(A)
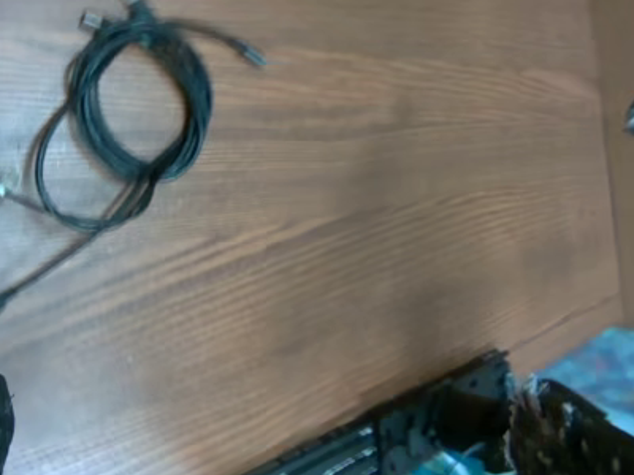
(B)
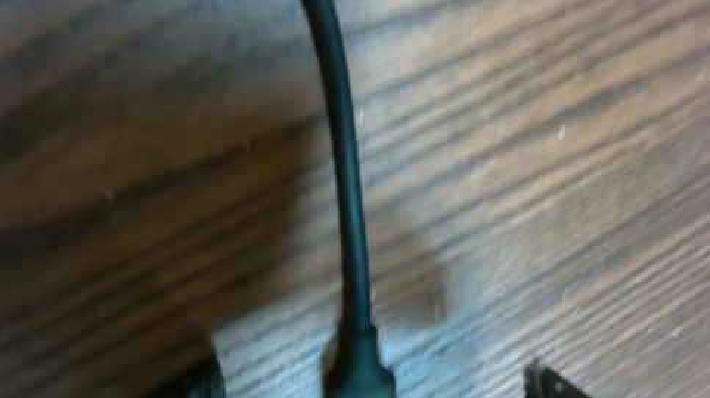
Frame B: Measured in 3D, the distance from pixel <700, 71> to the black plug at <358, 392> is 4 inches.
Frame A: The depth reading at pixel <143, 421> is 15 inches.
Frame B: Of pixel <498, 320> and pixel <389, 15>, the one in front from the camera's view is pixel <389, 15>.
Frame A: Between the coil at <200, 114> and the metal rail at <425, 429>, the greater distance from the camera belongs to the metal rail.
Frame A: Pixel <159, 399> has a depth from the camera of 15 inches.
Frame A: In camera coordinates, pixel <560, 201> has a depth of 33 inches.
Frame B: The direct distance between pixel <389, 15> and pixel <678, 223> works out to 4 inches.
